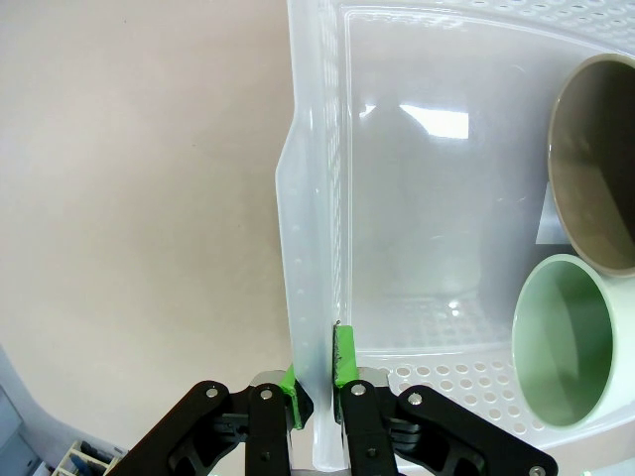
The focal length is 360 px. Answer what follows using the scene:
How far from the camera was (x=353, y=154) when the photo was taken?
181mm

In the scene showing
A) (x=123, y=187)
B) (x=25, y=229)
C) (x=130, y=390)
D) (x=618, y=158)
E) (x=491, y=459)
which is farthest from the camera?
(x=130, y=390)

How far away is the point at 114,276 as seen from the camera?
9.42 inches

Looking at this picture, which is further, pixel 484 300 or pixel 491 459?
pixel 484 300

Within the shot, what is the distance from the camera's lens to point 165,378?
0.916ft

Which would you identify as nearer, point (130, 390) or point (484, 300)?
point (484, 300)

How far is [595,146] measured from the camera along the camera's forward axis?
149 millimetres

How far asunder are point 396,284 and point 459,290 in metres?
0.040

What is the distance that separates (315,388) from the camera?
0.372ft

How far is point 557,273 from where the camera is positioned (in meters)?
0.167

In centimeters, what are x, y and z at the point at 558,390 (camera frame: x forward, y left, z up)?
(15.7, -13.5, -8.2)

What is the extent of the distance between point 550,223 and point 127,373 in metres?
0.359

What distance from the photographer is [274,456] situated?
7.7 cm

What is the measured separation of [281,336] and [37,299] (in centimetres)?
25.2

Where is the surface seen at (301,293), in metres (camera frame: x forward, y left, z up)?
(0.101, 0.004, -0.014)

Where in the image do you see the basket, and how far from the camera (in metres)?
(313, 198), 0.093 metres

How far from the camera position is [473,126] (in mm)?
167

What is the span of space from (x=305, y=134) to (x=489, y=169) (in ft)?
0.428
